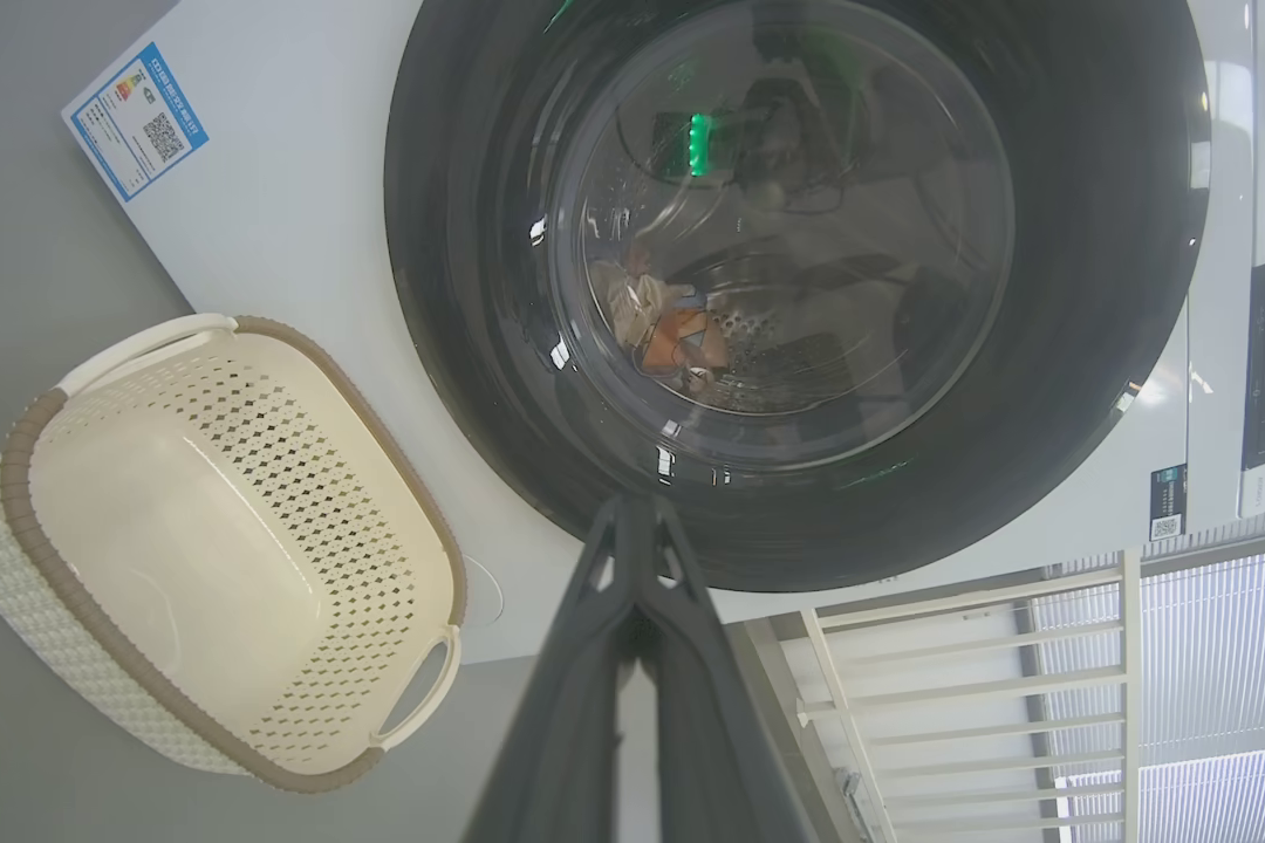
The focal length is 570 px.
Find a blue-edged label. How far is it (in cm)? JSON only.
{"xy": [139, 127], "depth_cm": 38.0}
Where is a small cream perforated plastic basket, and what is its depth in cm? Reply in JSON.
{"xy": [207, 546], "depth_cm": 44.0}
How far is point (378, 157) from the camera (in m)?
0.366
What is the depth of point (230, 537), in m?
0.457
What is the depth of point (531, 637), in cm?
57.4
